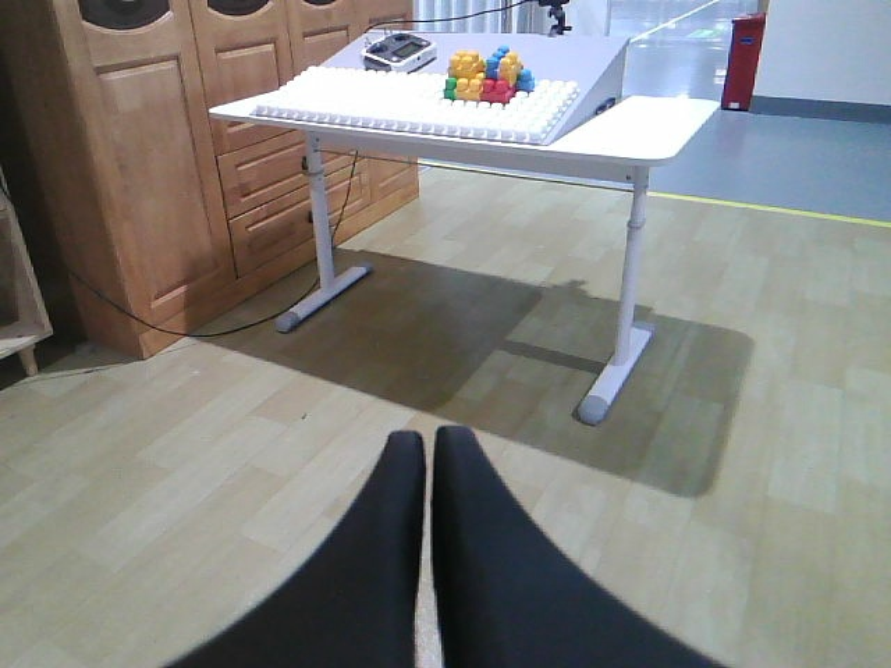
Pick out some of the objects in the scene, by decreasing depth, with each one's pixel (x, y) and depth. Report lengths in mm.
wooden cabinet: [167, 215]; 1892 mm
gray electronic device: [403, 52]; 1771 mm
white studded board: [414, 103]; 1558 mm

